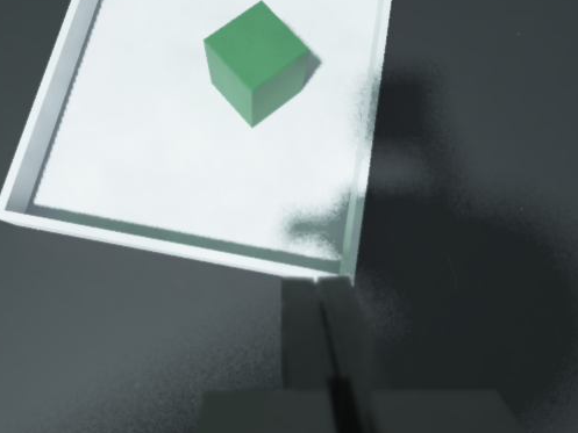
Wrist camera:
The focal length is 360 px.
Guess how far the tray seen at x=177, y=136 is from the lens.
18.8cm

Guess how far the cube seen at x=256, y=63 is from the lens.
16.3cm

Guess how far the spot at pixel x=361, y=116 is from the lens.
20.1cm

Guess how far the spot at pixel x=171, y=137 is from the lens.
18.8cm

Guess how far the spot at pixel x=289, y=136 is from the lens.
19.4cm

Guess how far the spot at pixel x=550, y=316 is from the lens.
18.8cm

Tell me the depth offset from the spot at pixel x=376, y=79 to the spot at pixel x=575, y=37.
3.9cm

please estimate depth for the spot at pixel x=242, y=201
18.3cm

